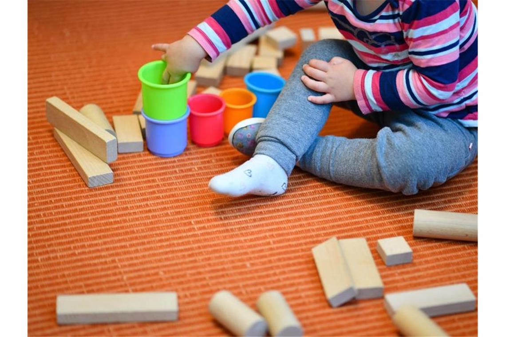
Q: How far does the camera sit from the white sock?
A: 1.34 m.
Q: does the green plastic cup at [162, 93] sit further than 0.88 m away from the lens
(yes/no)
A: Yes.
Q: Next: the rectangular wooden block at [116, 307] or the pink plastic cup at [206, 119], which is closer to the camera?
A: The rectangular wooden block.
Q: Quick one: depth of the wooden cylinder block at [445, 225]?
A: 1.31 m.
